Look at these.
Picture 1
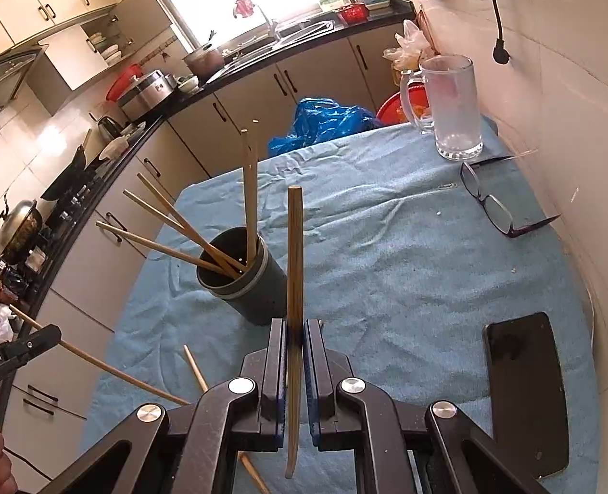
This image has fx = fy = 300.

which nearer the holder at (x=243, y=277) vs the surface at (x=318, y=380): the surface at (x=318, y=380)
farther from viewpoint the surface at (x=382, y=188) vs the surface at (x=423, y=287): the surface at (x=382, y=188)
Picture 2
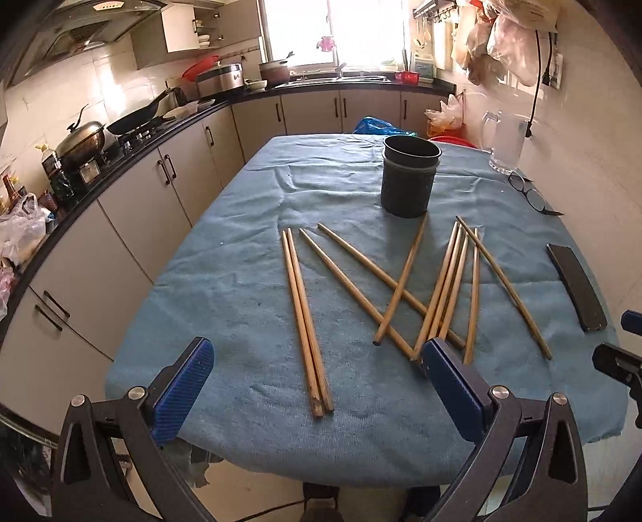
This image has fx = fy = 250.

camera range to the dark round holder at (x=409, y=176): 28.9 centimetres
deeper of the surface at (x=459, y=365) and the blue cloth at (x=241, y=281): the blue cloth at (x=241, y=281)
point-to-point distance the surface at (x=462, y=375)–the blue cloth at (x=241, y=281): 25.3 centimetres
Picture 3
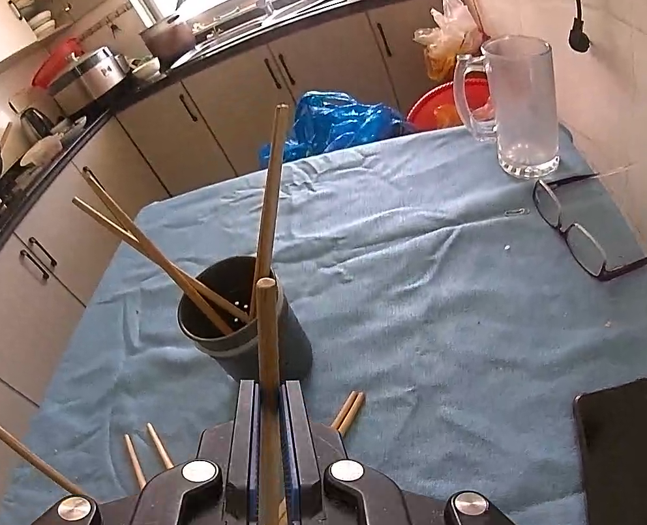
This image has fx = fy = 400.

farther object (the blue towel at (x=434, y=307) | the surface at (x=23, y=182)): the surface at (x=23, y=182)
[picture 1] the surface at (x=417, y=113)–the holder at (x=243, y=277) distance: 79.4 centimetres
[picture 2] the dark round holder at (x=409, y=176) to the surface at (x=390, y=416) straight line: 27.3 centimetres
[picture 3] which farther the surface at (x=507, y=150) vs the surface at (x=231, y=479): the surface at (x=507, y=150)
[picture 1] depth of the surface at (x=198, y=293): 43.9 centimetres
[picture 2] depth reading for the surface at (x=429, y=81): 126.9 centimetres
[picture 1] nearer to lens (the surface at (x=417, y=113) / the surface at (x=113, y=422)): the surface at (x=113, y=422)
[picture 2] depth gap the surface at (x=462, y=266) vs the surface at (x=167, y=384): 19.1 centimetres
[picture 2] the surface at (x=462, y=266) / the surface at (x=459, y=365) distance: 21.7 centimetres
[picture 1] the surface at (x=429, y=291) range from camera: 30.0 centimetres
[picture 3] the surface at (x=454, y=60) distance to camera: 101.7 centimetres
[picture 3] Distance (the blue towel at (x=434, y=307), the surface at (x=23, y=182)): 148.0 centimetres
